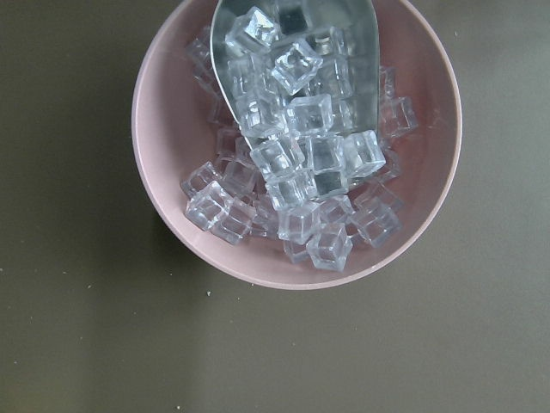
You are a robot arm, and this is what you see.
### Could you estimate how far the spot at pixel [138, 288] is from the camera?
13.1 inches

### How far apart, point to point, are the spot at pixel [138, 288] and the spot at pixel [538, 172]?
14.0 inches

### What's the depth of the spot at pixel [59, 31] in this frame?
12.8 inches

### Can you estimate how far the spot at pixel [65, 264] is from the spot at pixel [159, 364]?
4.5 inches

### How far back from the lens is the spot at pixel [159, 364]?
13.1 inches

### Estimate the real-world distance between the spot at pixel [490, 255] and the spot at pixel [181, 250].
10.4 inches

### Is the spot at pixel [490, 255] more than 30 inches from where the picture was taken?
no

